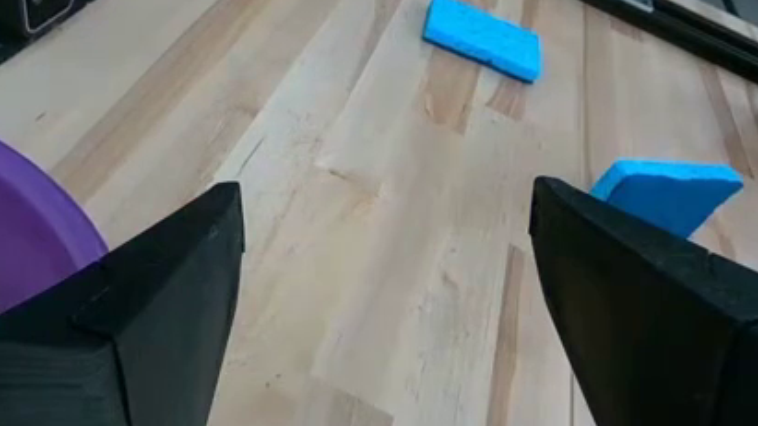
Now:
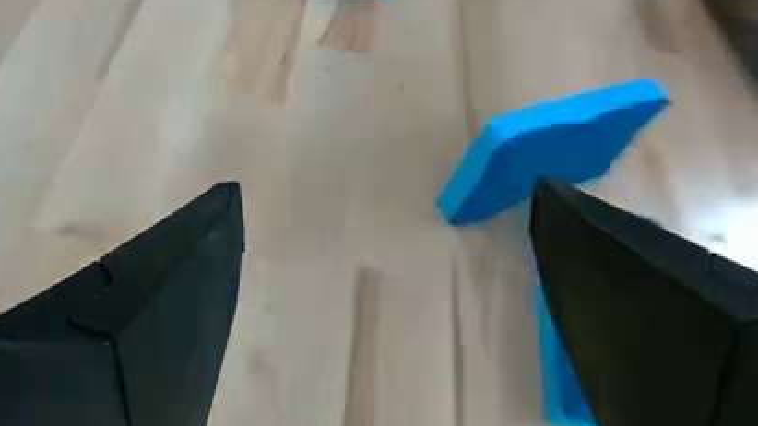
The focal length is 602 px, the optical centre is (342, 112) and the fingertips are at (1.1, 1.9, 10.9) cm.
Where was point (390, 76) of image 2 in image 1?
[533, 137]
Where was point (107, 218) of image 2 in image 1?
[356, 172]
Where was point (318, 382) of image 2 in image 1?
[483, 300]
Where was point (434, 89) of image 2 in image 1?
[564, 153]
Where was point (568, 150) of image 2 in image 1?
[667, 201]
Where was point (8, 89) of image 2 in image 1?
[296, 83]
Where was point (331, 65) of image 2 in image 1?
[494, 120]
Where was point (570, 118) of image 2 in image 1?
[673, 175]
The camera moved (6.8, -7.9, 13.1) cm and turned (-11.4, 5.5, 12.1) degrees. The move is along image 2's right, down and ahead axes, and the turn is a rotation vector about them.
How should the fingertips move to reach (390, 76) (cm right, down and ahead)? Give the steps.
In image 1: (533, 137)
Lens distortion: small
Without the rotation = (533, 137) rotated by (11.4, -5.5, -12.1) degrees = (462, -16)
Disparity in y = -16 - 76 = -92 px
Pixels from centre = -16 - 112 = -128 px
Depth = (focal length · move down - pixels from centre · move ahead) / disparity = (602 · (-7.9) - (-128) · 13.1) / (-92) = (-4755.8 - (-1676.8)) / (-92) = -3079 / (-92) = 33.5 cm
Right of the camera = (x - centre x) · depth / focal length = (390 - 342) · 33.5 / 602 = 2.7 cm
Down from the camera = (y - centre y) · depth / focal length = (76 - 112) · 33.5 / 602 = -2.0 cm
Offset = (right, down, depth) - fingertips = (2.7, -2.0, 33.5) - (1.1, 1.9, 10.9) = (1.6, -3.9, 22.6) cm
If I closed now, would that point be between the fingertips? no
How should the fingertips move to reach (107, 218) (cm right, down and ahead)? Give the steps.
In image 1: (356, 172)
Lens distortion: small
Without the rotation = (356, 172) rotated by (11.4, -5.5, -12.1) degrees = (298, 54)
Disparity in x = 298 - 107 = 191 px
Pixels from centre = 298 - 342 = -44 px
Depth = (focal length · move right - pixels from centre · move ahead) / disparity = (602 · 6.8 - (-44) · 13.1) / 191 = (4093.6 - (-576.4)) / 191 = 4670 / 191 = 24.5 cm
Right of the camera = (x - centre x) · depth / focal length = (107 - 342) · 24.5 / 602 = -9.6 cm
Down from the camera = (y - centre y) · depth / focal length = (218 - 112) · 24.5 / 602 = 4.3 cm
Offset = (right, down, depth) - fingertips = (-9.6, 4.3, 24.5) - (1.1, 1.9, 10.9) = (-10.7, 2.4, 13.6) cm
If I closed now, would that point be between the fingertips? no
